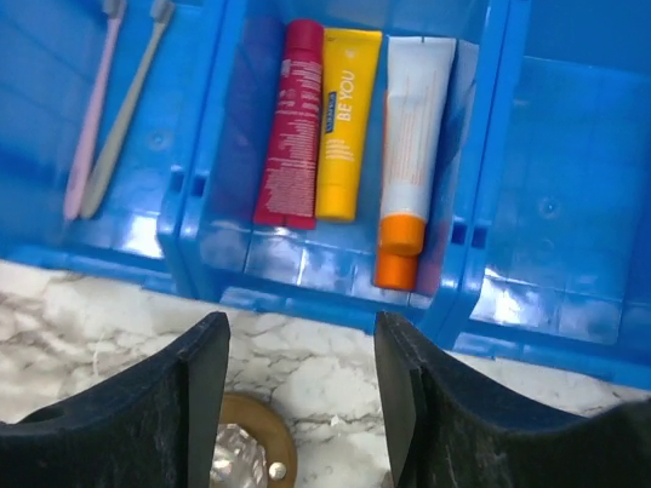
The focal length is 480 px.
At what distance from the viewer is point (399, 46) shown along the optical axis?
1.178 ft

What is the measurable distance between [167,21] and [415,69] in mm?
197

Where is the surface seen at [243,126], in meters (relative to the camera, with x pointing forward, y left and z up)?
(0.299, 0.051, 0.073)

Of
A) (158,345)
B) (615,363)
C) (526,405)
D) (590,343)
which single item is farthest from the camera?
(158,345)

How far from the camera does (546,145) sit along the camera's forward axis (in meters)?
0.354

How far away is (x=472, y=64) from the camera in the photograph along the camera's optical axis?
10.74 inches

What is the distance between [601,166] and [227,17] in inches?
10.98

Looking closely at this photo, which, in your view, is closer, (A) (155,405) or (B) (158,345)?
(A) (155,405)

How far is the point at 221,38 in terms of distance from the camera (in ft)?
0.868

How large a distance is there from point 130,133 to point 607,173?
363 millimetres

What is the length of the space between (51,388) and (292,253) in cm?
22.0

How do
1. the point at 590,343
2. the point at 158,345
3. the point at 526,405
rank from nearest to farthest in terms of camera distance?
the point at 526,405
the point at 590,343
the point at 158,345

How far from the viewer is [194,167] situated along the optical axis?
0.259m

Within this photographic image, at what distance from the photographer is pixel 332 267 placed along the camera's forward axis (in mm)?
358

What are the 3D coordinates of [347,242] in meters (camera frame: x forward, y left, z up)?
(0.358, -0.016, 0.001)

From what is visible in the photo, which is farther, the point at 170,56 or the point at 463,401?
the point at 170,56

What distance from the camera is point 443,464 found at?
0.074m

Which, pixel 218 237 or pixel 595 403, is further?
pixel 595 403

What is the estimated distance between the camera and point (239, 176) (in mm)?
309

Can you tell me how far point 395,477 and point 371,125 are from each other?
11.39 inches

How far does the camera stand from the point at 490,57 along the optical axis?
0.832ft

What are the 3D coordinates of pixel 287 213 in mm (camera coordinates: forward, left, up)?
(356, 28, 22)

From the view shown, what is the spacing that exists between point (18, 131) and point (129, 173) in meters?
0.080
